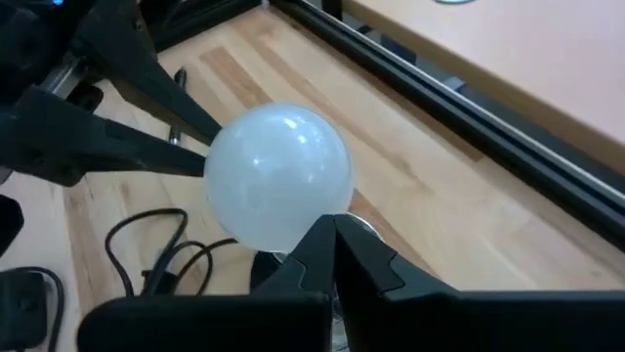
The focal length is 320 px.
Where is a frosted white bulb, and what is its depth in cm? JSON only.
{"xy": [278, 175], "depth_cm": 11.6}
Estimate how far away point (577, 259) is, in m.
0.208
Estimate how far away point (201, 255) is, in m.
0.252
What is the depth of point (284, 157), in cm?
11.7
